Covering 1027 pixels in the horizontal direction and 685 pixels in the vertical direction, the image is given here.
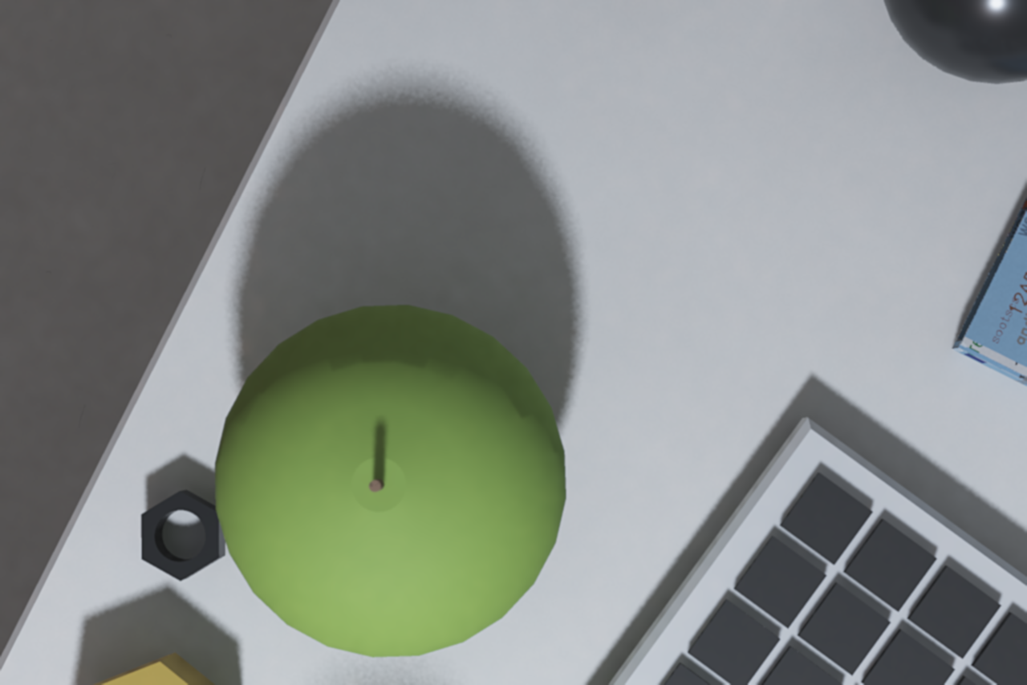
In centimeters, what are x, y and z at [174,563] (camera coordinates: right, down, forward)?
(-8.3, 5.4, 49.3)

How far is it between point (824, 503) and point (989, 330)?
0.060m

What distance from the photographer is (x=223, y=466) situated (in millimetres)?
449

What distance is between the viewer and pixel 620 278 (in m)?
0.504

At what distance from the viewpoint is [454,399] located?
0.435 metres

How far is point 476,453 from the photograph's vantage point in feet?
1.421

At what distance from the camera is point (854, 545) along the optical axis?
0.487 metres

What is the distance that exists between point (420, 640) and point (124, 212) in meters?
0.873

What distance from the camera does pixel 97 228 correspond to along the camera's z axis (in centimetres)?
127.5

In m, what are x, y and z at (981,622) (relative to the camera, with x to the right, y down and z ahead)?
(0.113, 0.067, 0.483)

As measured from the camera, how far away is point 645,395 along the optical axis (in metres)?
0.503

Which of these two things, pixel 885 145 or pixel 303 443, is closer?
pixel 303 443

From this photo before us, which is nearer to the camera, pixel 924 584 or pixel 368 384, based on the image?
pixel 368 384

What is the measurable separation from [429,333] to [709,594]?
10.0cm

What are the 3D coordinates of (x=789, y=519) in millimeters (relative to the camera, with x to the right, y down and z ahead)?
(67, 43, 484)

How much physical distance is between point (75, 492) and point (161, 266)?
15.3 cm

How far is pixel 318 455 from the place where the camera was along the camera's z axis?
430 mm

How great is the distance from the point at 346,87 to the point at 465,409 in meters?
0.112

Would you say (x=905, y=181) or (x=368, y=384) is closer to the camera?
(x=368, y=384)

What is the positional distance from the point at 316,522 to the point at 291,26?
88.8 cm

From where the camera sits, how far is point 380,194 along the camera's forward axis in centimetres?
50.6
